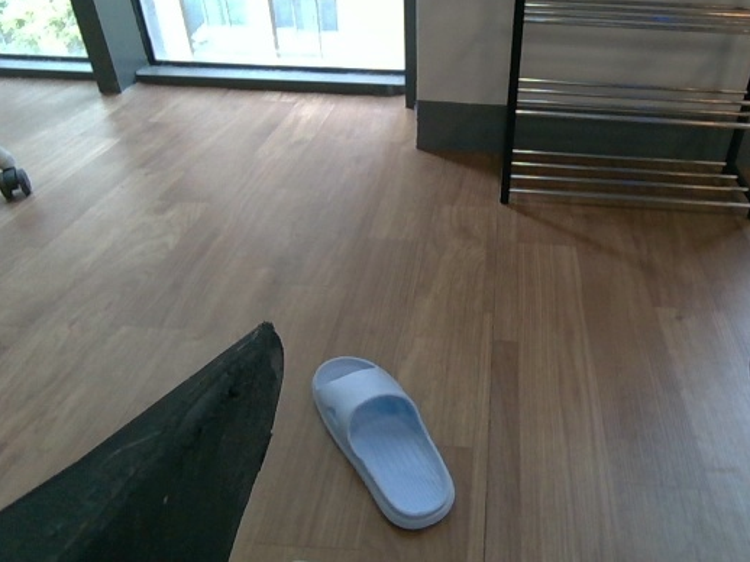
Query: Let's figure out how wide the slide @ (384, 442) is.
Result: 3.6 inches
